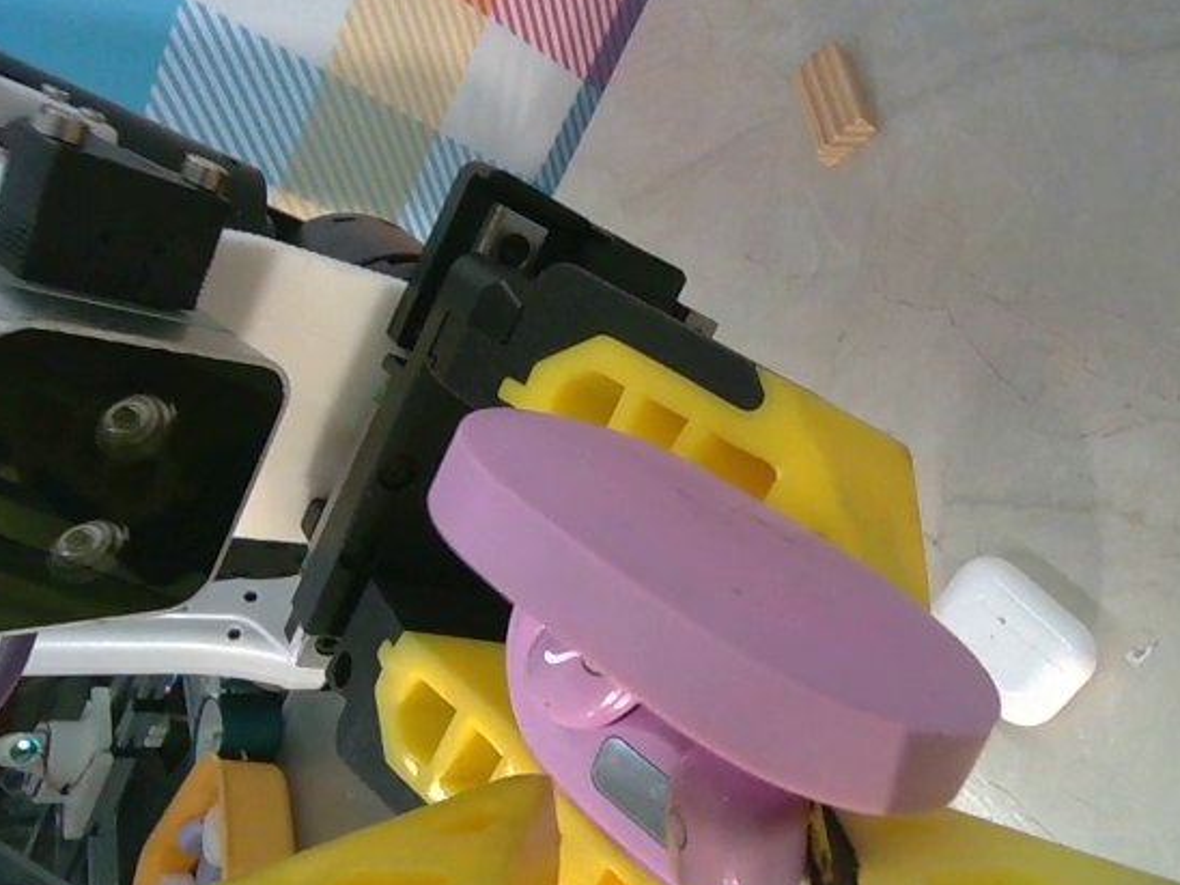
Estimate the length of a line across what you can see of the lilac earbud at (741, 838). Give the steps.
Physical size ≈ 1.6 cm
Edge pixels: (668, 838), (806, 838)
Size in the image = 806 - 668 = 138 px
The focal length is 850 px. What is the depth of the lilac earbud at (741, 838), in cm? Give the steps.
Distance = focal length · physical size / size in the image = 850 · 1.6 / 138 = 9.9 cm
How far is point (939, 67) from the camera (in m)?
0.398
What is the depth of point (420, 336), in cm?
13.5
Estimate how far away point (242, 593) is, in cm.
39.4
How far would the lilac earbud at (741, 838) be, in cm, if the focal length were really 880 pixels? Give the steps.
Distance = focal length · physical size / size in the image = 880 · 1.6 / 138 = 10.2 cm
